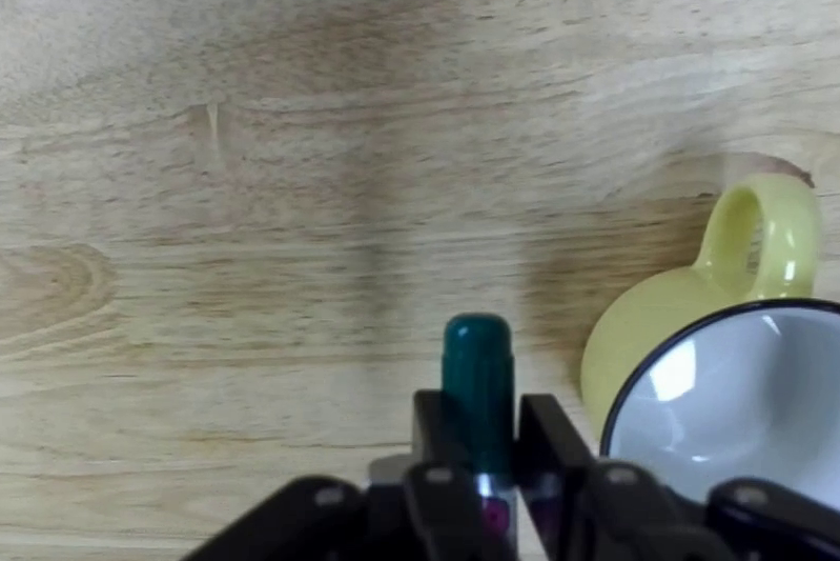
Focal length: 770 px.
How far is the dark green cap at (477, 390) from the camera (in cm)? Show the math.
Real span ≈ 3.6 cm
Endpoints: (477, 313), (477, 473)
Span in the image = 473 − 313 = 160 px
Depth = focal length × real span / span in the image = 770 × 3.6 / 160 = 17.3 cm
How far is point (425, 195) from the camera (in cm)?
30.4
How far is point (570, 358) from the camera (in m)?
0.316
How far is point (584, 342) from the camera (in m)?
0.313
